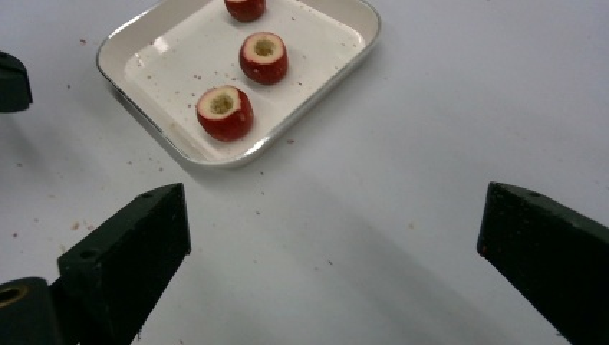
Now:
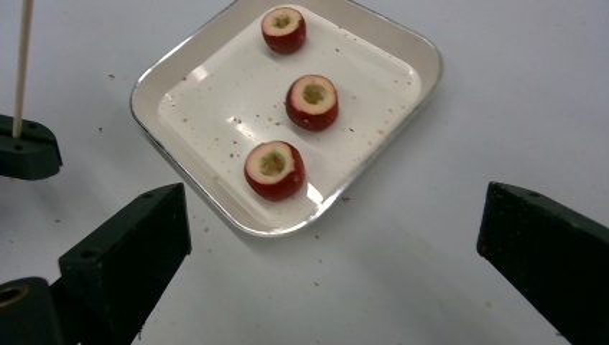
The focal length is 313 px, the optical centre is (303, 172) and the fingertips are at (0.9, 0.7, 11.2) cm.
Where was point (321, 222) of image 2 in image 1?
[265, 158]
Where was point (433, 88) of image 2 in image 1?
[371, 42]
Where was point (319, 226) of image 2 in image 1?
[264, 163]
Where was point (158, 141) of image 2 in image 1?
[121, 90]
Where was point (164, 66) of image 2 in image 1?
[133, 28]
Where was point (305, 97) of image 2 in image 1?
[256, 50]
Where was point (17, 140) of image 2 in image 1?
out of view
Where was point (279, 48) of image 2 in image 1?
[239, 14]
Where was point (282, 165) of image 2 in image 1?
[230, 105]
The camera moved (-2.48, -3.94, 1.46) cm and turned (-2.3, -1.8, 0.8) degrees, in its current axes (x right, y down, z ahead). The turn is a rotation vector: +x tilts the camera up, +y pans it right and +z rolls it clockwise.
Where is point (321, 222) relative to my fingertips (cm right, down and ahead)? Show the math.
In image 1: (265, 158)
Lens distortion: small
With the camera's turn undone = (265, 158) rotated by (2.3, 1.8, -0.8) degrees = (275, 146)
Disparity in y = 146 - 222 = -76 px
Pixels from centre = 146 - 172 = -26 px
Depth = (focal length * move down - pixels from centre * move ahead) / disparity = (313 * (-3.94) - (-26) * 1.46) / (-76) = (-1233.22 - (-37.96)) / (-76) = -1195.26 / (-76) = 15.7 cm
Right of the camera = (x - centre x) * depth / focal length = (321 - 303) * 15.7 / 313 = 0.9 cm
Down from the camera = (y - centre y) * depth / focal length = (222 - 172) * 15.7 / 313 = 2.5 cm
From the fingertips = (right, down, depth) - fingertips = (0.9, 2.5, 15.7) - (0.9, 0.7, 11.2) = (0.0, 1.8, 4.5) cm
Between the fingers? no
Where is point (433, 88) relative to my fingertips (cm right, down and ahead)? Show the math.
In image 1: (371, 42)
Lens distortion: small
With the camera's turn undone = (371, 42) rotated by (2.3, 1.8, -0.8) degrees = (381, 25)
Disparity in y = 25 - 88 = -63 px
Pixels from centre = 25 - 172 = -147 px
Depth = (focal length * move down - pixels from centre * move ahead) / disparity = (313 * (-3.94) - (-147) * 1.46) / (-63) = (-1233.22 - (-214.62)) / (-63) = -1018.6 / (-63) = 16.2 cm
Right of the camera = (x - centre x) * depth / focal length = (433 - 303) * 16.2 / 313 = 6.7 cm
Down from the camera = (y - centre y) * depth / focal length = (88 - 172) * 16.2 / 313 = -4.3 cm
From the fingertips = (right, down, depth) - fingertips = (6.7, -4.3, 16.2) - (0.9, 0.7, 11.2) = (5.8, -5.0, 5.0) cm
Between the fingers? no
